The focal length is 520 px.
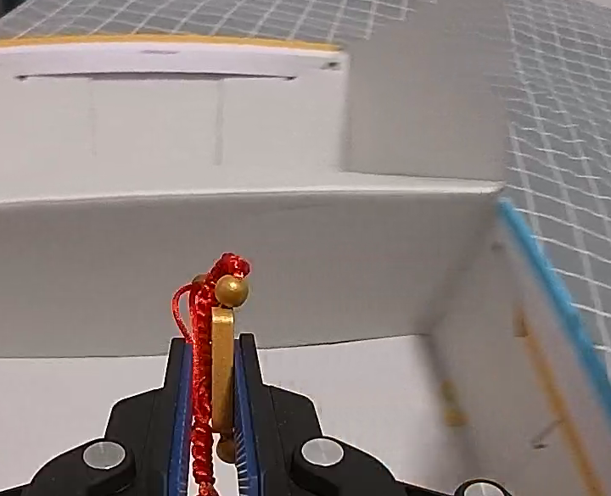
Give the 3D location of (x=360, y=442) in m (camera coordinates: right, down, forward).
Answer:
(0.033, 0.105, 0.272)

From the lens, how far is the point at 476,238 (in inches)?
10.75

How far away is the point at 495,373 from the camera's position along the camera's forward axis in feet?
0.857

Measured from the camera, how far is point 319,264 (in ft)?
0.847

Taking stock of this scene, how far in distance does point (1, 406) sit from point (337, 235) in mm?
201

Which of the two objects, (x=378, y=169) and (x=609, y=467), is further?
(x=378, y=169)

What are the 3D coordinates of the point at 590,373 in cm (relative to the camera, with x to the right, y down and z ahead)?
(12.2, 5.2, 19.2)

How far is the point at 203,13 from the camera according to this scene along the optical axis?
686mm

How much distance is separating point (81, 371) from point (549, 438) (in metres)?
0.247

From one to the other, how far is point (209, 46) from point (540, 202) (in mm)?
344

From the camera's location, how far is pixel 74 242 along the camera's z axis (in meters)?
0.211

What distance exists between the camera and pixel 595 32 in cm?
86.3

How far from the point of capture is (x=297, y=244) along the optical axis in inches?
9.63

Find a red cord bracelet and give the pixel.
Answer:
(204, 480)

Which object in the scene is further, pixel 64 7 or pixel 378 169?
pixel 64 7

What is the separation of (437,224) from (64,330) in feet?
0.656

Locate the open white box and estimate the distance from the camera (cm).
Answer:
(127, 269), 23.0 cm

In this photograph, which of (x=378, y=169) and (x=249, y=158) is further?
(x=249, y=158)

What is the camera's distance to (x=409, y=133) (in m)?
0.352
